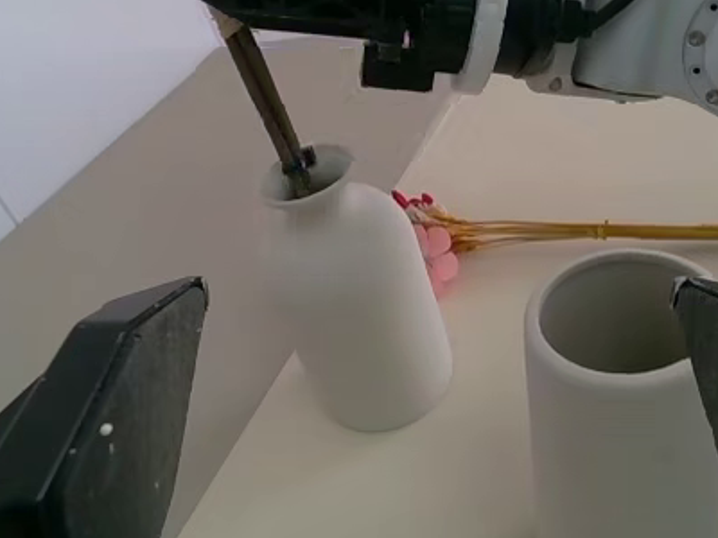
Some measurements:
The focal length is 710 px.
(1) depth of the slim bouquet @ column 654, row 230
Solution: The z-distance from the camera to the slim bouquet @ column 654, row 230 is 0.413 metres.
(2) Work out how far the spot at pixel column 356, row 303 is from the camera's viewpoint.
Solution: Measured from the camera, the spot at pixel column 356, row 303 is 0.335 metres away.
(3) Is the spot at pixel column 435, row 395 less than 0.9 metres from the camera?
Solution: Yes.
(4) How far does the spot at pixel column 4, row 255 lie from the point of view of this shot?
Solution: The camera is separated from the spot at pixel column 4, row 255 by 0.675 metres.
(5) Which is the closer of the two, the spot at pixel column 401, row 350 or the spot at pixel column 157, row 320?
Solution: Measured from the camera, the closer of the spot at pixel column 401, row 350 and the spot at pixel column 157, row 320 is the spot at pixel column 157, row 320.
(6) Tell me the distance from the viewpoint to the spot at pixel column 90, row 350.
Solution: Seen from the camera, the spot at pixel column 90, row 350 lies at a depth of 0.074 metres.
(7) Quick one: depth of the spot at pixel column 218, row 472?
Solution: Along the camera's viewing axis, the spot at pixel column 218, row 472 is 0.388 metres out.
